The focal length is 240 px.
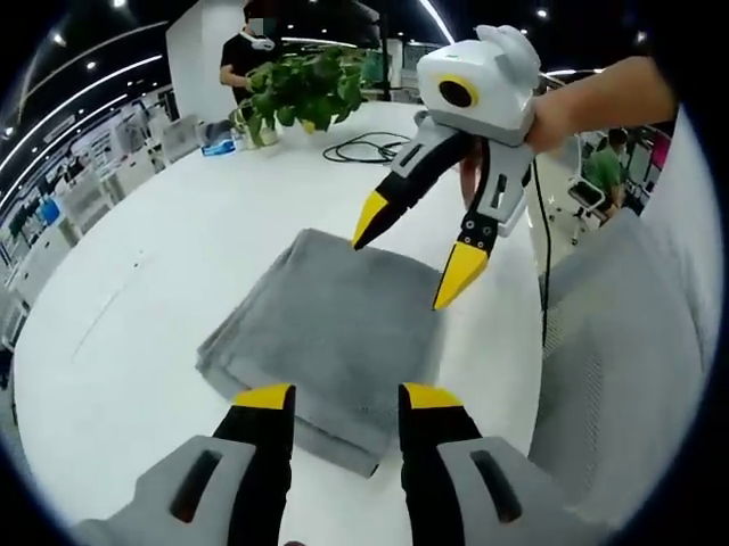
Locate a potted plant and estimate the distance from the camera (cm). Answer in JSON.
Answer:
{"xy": [299, 76], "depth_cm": 40.8}

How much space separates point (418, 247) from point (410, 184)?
13.7 centimetres

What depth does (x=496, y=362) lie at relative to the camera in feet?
0.635

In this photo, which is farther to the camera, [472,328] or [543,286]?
[543,286]

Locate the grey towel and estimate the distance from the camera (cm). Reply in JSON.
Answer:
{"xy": [330, 331], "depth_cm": 18.6}

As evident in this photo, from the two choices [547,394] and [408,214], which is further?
[408,214]

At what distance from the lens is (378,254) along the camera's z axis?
0.237 m

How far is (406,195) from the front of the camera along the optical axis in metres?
0.177

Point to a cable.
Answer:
(365, 146)

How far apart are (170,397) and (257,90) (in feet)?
2.233

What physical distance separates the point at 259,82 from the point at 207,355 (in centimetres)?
66.2

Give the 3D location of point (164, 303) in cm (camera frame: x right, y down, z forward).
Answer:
(-25.4, 3.3, 24.2)

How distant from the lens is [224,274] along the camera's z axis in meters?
0.274

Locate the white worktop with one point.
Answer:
(148, 262)

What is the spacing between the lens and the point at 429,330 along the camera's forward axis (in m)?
0.193

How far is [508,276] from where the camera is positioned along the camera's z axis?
265 millimetres

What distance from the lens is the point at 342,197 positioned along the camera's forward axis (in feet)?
1.277

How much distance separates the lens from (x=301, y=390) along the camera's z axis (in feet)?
0.503

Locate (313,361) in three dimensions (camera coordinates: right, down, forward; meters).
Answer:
(-0.033, 0.061, 0.169)

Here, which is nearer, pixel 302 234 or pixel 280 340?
pixel 280 340

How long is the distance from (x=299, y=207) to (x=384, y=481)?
0.374 metres
